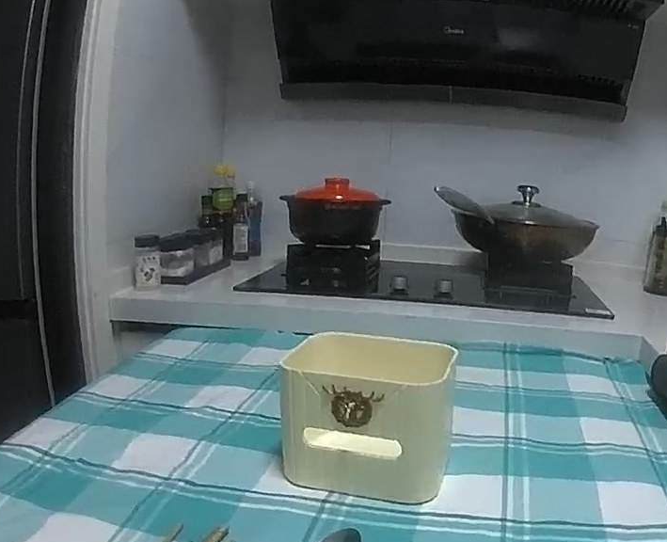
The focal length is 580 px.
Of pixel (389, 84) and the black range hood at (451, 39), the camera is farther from pixel (389, 84).
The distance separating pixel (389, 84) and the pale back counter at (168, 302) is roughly 0.81 m.
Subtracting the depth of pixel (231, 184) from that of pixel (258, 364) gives -0.66 m.
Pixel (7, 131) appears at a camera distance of 1.07 m.
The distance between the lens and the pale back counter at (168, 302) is 1.08 m.
